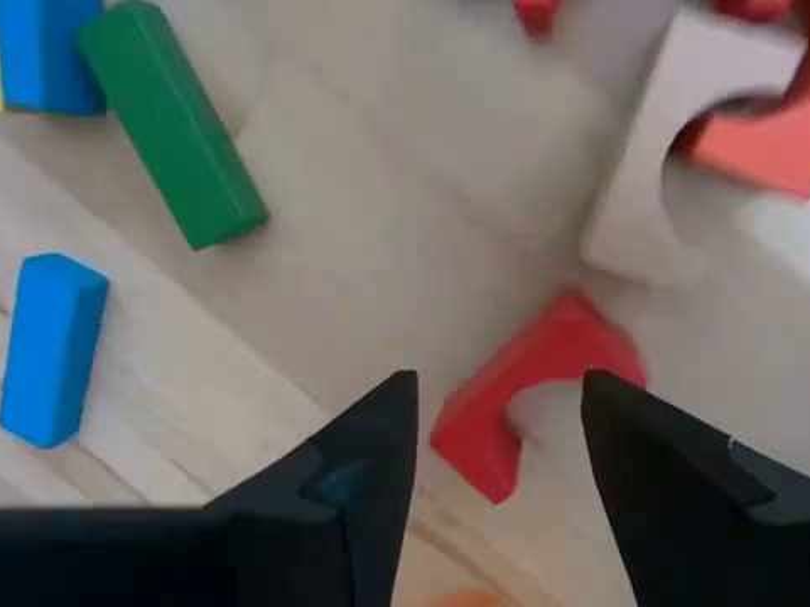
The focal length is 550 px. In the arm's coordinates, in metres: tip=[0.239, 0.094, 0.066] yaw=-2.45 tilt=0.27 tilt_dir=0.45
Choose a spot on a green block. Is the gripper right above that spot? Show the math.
Green block: pixel (132, 51)
Going straight down, the gripper lands at: (536, 323)
Offset right in the image ≈ -0.125 m
Offset up in the image ≈ 0.073 m
Image right, in the arm's axes = (cos(yaw), sin(yaw)) = (cos(-2.45), sin(-2.45)) = (-0.770, -0.638)
Image up, in the arm's axes = (-sin(yaw), cos(yaw)) = (0.638, -0.770)
Move = offset right · image right + offset up · image up = -0.125 · (-0.770, -0.638) + 0.073 · (0.638, -0.770) = (0.143, 0.024) m
Goal = tip + move = (0.239, 0.094) + (0.143, 0.024) = (0.382, 0.118) m
Distance to move = √(0.143² + 0.024²) = 0.145 m
Lined up (within 0.02 m)? 0.145 ≥ 0.02, so no
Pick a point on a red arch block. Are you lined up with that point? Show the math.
Red arch block: pixel (571, 343)
Going straight down, the gripper lands at: (536, 323)
Offset right in the image ≈ 0.010 m
Offset up in the image ≈ -0.003 m
Image right, in the arm's axes = (cos(yaw), sin(yaw)) = (cos(-2.45), sin(-2.45)) = (-0.770, -0.638)
Image up, in the arm's axes = (-sin(yaw), cos(yaw)) = (0.638, -0.770)
Move = offset right · image right + offset up · image up = 0.010 · (-0.770, -0.638) + (-0.003) · (0.638, -0.770) = (-0.010, -0.004) m
Goal = tip + move = (0.239, 0.094) + (-0.010, -0.004) = (0.229, 0.090) m
Distance to move = √((-0.010)² + (-0.004)²) = 0.011 m
Lined up (within 0.02 m)? 0.011 < 0.02, so yes
